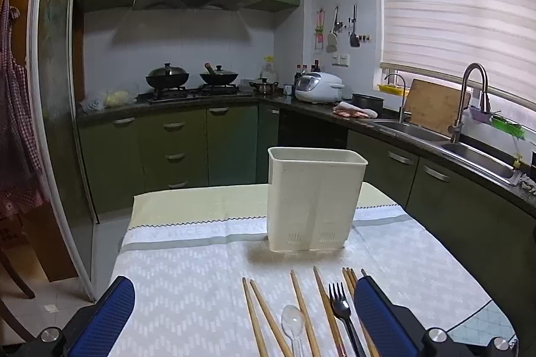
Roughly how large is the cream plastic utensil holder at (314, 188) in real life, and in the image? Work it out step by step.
Real size ≈ 16.5 cm
Edge pixels: (316, 249), (318, 148)
Apparent size = √((318 − 316)² + (249 − 148)²) = 101 px
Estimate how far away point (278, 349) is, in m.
0.27
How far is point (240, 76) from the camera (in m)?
2.25
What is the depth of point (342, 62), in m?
1.69
